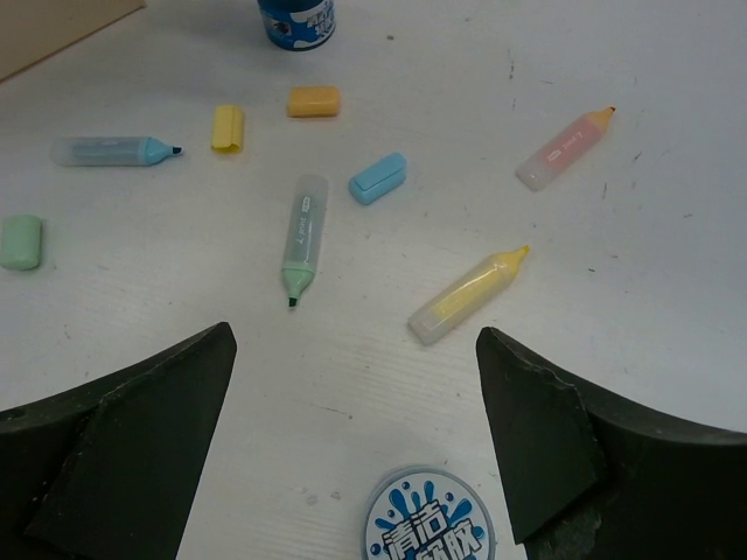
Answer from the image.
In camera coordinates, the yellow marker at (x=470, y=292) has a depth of 31.6 cm.
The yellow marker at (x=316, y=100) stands 1.7 cm high.
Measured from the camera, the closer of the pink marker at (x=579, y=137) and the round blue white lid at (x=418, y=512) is the round blue white lid.
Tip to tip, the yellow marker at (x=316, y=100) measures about 4.1 cm.
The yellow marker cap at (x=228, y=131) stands 1.6 cm high.
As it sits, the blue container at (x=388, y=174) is 1.6 cm tall.
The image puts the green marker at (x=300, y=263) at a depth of 32.4 cm.
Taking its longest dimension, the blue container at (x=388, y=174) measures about 4.8 cm.
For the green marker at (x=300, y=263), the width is 2.3 cm.
